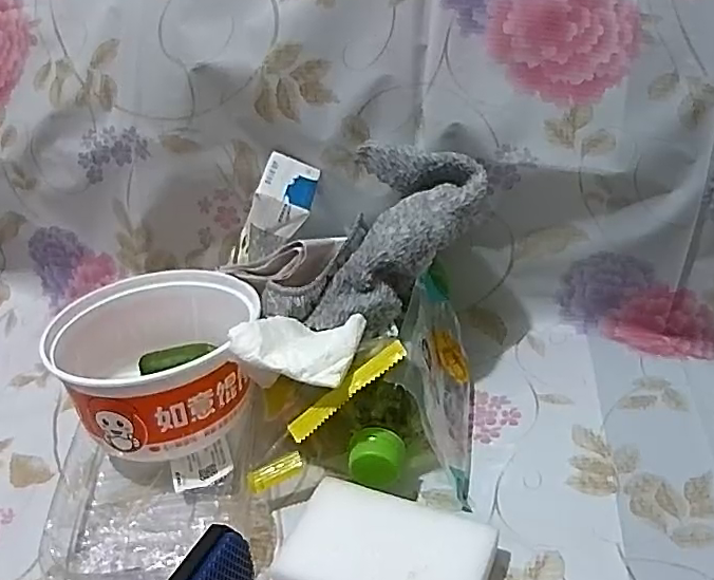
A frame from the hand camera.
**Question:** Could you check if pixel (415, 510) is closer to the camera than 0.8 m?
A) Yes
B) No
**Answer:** A)

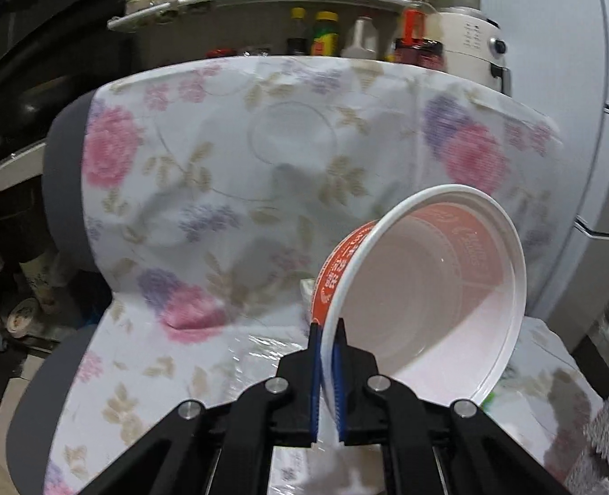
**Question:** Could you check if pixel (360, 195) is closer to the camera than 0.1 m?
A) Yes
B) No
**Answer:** B)

